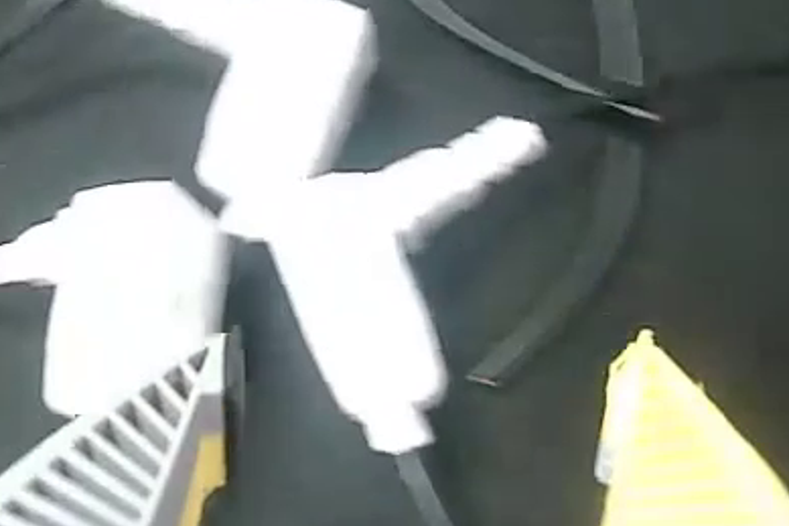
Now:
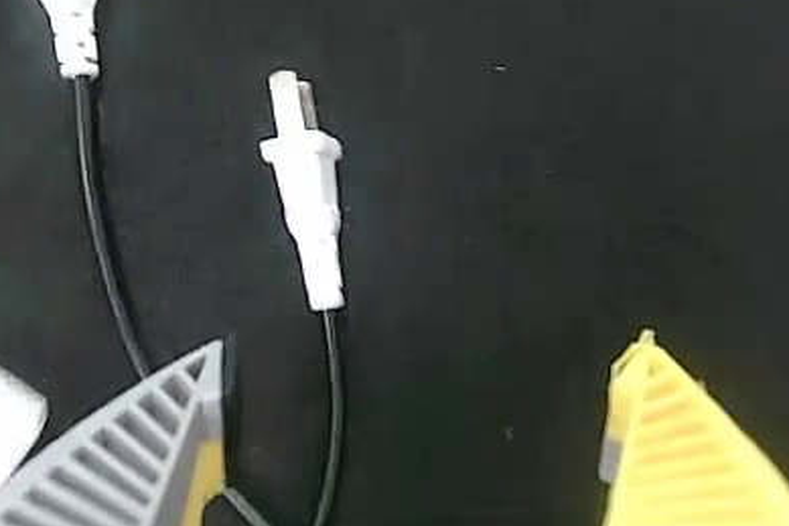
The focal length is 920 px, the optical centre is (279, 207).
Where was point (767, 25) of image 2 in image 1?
out of view
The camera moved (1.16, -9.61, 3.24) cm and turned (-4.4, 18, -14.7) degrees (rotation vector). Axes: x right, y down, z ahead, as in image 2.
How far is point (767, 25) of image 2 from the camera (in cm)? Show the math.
In image 1: out of view, so can't triangulate
Depth: about 24.9 cm
